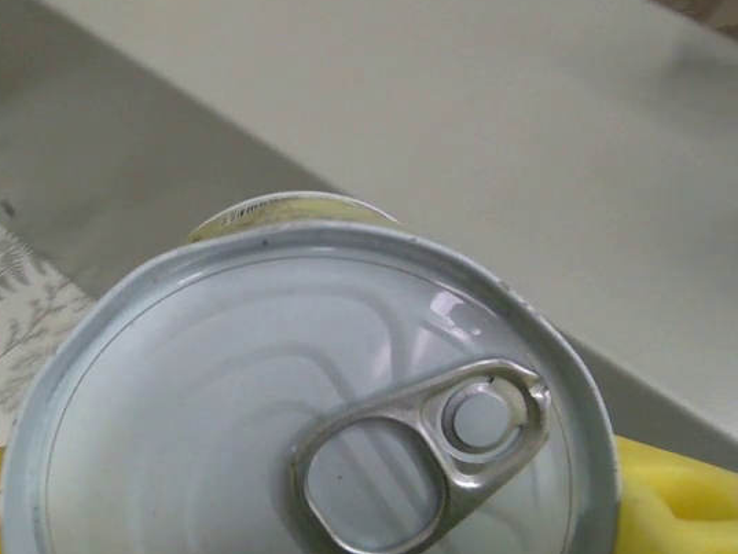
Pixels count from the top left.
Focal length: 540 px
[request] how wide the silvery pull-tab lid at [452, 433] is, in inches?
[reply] 0.7 inches.
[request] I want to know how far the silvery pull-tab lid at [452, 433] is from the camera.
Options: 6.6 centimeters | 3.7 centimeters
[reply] 6.6 centimeters
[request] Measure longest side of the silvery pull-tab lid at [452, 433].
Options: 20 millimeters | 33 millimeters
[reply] 33 millimeters
